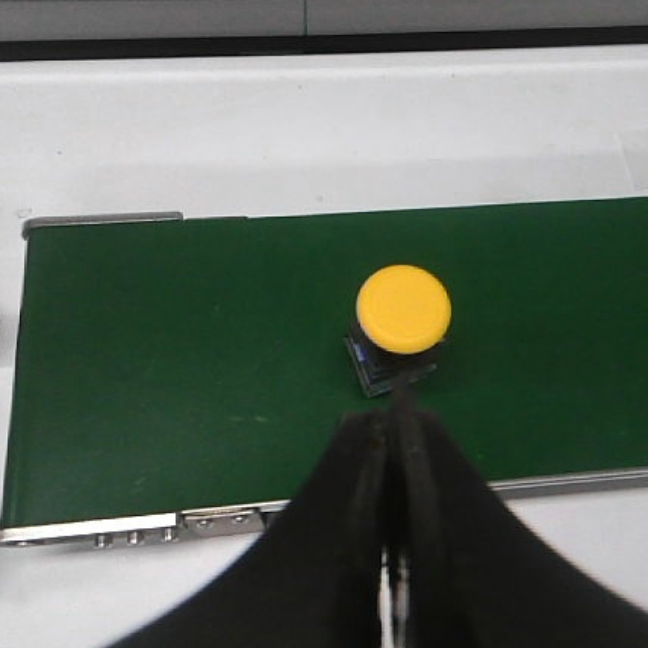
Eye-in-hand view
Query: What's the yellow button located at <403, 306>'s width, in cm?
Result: I'd say 4.0 centimeters.
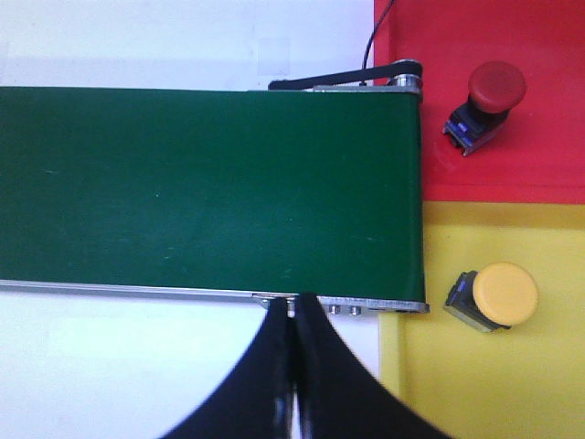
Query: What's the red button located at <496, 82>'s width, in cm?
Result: I'd say 3.7 centimeters.
